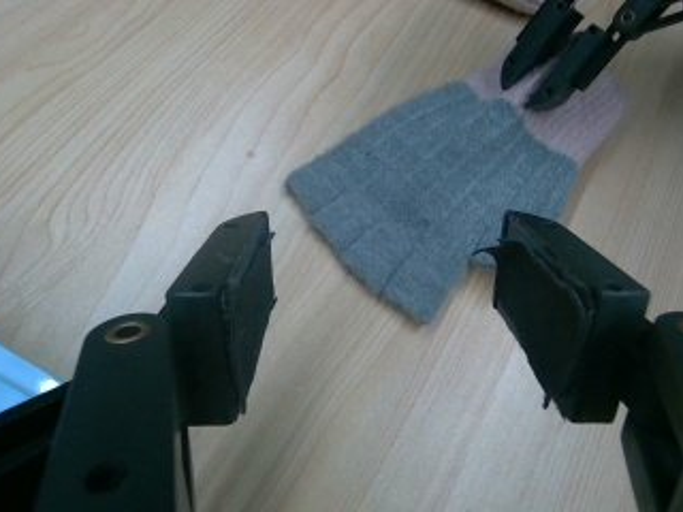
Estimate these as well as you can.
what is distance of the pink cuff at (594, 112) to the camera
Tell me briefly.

10.2 in or so.

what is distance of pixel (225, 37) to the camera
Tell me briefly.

10.2 in or so.

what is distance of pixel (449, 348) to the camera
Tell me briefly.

7.8 in or so.

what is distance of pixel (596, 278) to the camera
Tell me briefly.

3.0 in or so.

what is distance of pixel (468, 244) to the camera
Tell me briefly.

8.4 in or so.

